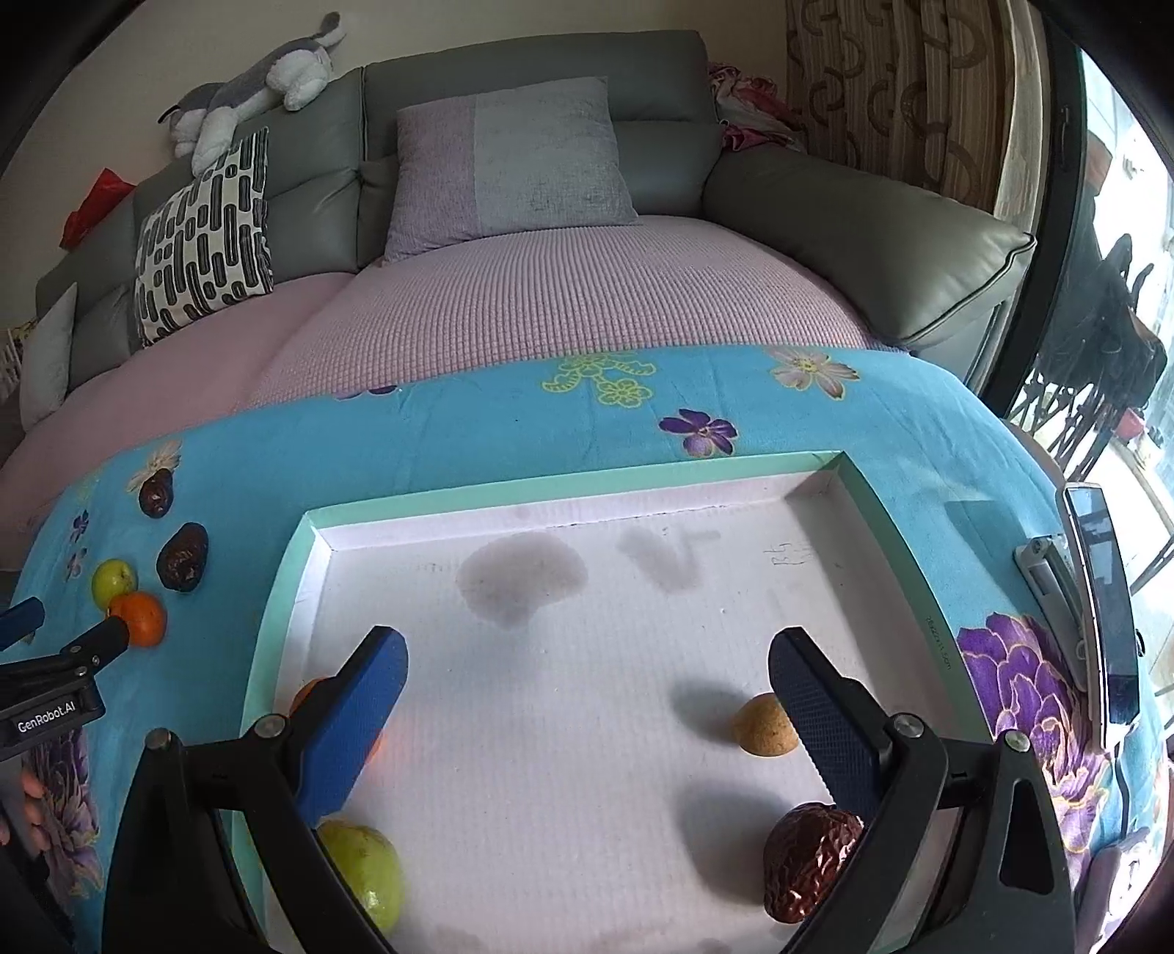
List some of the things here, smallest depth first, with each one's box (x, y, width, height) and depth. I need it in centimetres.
white shallow box: [242, 453, 747, 501]; 14.9 cm
gray pillow: [385, 77, 252, 184]; 54.9 cm

